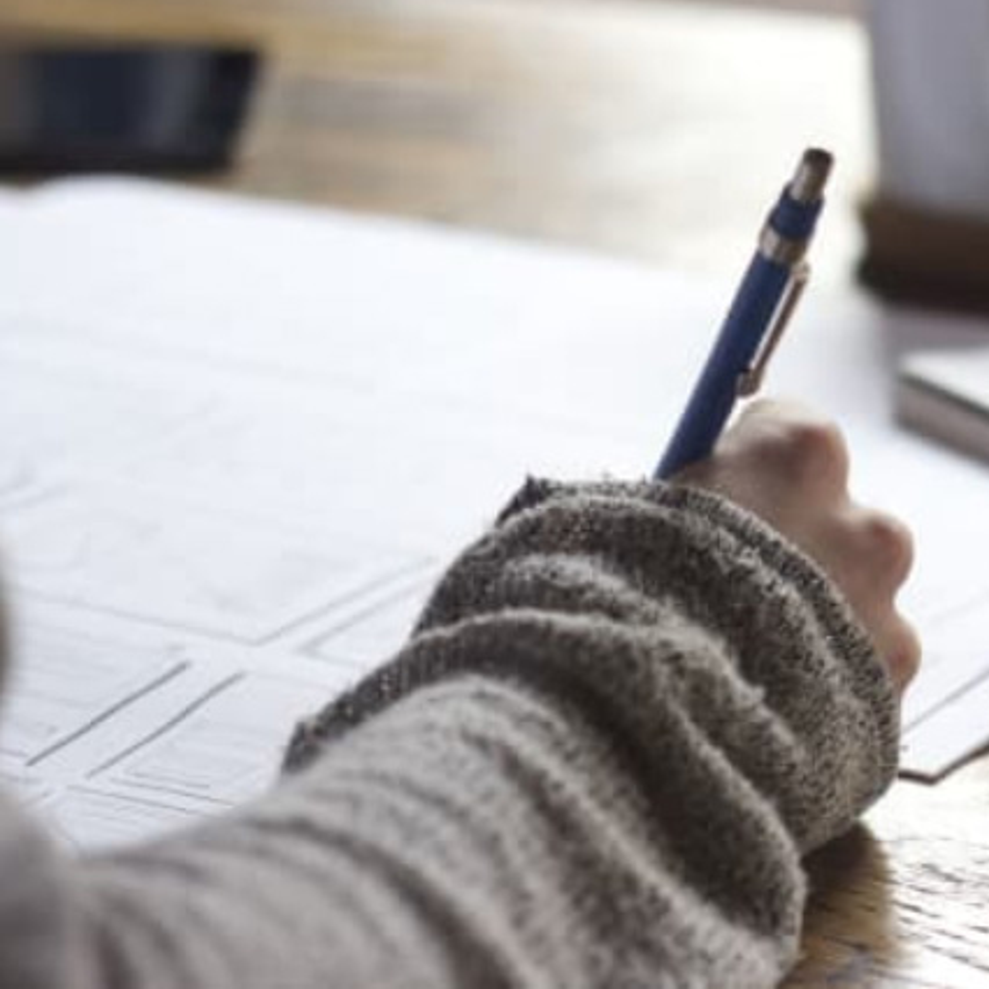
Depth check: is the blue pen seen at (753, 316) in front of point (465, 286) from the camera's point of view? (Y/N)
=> Y
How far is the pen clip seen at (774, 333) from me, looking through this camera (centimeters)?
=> 83.8
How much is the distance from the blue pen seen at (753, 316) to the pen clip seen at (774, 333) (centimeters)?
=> 0.6
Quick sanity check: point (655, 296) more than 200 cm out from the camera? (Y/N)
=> N
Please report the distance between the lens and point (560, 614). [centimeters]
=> 73.3
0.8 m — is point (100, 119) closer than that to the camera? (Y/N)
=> N
